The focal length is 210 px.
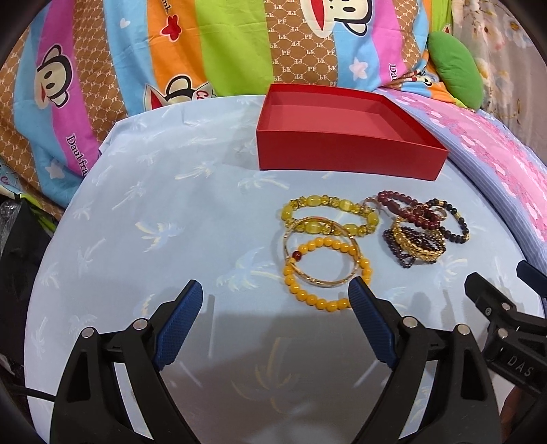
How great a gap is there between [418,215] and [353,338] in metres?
0.134

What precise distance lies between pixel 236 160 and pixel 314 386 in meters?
0.244

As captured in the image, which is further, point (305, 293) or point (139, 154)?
point (139, 154)

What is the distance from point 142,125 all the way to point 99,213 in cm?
25.8

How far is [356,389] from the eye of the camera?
9.1cm

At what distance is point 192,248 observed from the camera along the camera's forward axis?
0.167 m

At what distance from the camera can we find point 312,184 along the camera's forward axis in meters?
0.214

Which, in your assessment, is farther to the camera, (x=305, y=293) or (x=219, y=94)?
(x=219, y=94)

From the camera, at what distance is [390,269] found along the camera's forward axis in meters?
0.147

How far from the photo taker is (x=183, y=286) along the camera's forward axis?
0.144 metres

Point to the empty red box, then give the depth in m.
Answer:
[345, 137], 0.192 m

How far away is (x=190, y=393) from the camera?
0.091 m

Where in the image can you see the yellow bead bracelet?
[326, 271]

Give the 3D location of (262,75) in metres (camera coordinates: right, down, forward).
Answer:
(-0.023, -0.304, 0.361)

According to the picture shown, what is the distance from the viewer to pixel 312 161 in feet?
0.719

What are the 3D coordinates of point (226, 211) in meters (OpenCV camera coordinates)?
(-0.044, -0.009, 0.193)

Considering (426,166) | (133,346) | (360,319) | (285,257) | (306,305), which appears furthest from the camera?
(426,166)

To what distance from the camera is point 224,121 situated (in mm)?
340

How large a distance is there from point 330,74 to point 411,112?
0.623 feet
